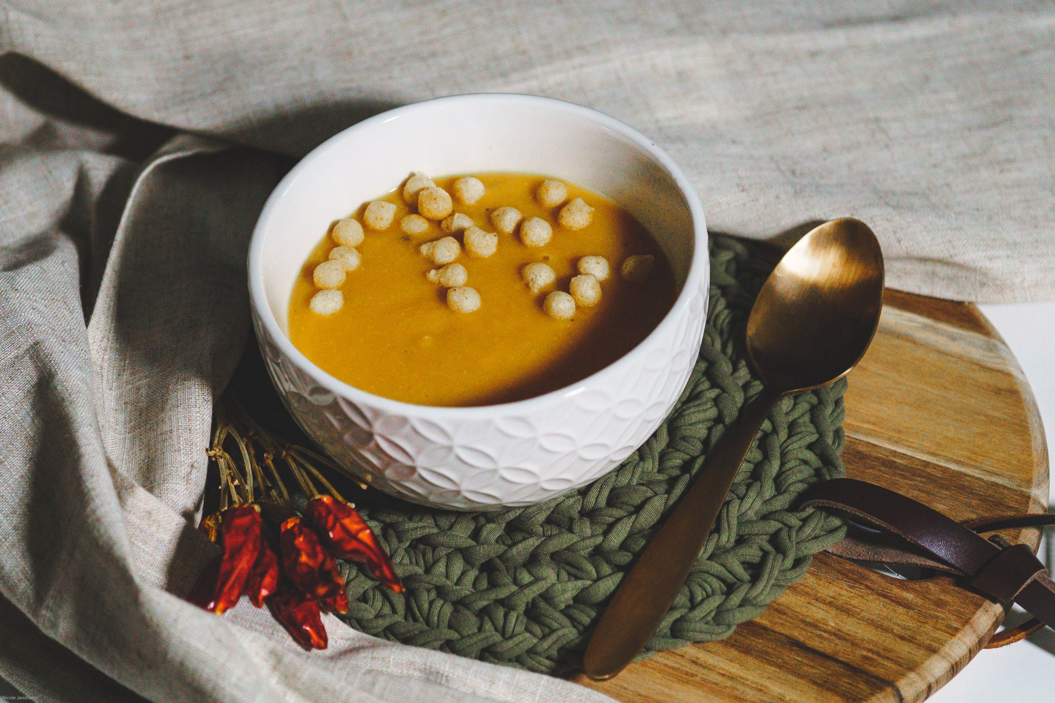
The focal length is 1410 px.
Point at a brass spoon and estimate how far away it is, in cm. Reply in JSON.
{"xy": [785, 361], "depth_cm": 52.3}
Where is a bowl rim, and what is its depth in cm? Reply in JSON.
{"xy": [478, 410], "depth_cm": 41.7}
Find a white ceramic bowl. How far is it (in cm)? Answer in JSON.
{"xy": [505, 430], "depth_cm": 42.2}
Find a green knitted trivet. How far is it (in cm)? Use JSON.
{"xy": [613, 519], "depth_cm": 48.0}
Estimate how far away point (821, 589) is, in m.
0.47
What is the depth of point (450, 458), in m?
0.43
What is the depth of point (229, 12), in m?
0.64
